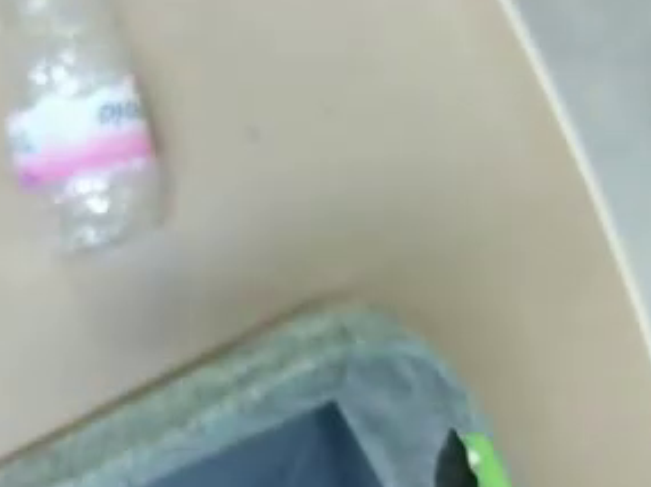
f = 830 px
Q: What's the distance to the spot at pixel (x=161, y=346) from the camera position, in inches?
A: 14.1 inches.
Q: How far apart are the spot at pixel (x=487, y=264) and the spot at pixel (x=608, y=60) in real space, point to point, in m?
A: 1.051 meters.
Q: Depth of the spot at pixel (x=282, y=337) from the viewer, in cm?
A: 33.2 centimeters.
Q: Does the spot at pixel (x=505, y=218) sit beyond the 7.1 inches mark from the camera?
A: Yes.
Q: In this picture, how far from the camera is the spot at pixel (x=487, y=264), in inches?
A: 14.6 inches.
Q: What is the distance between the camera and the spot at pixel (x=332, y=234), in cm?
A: 36.3 centimeters.
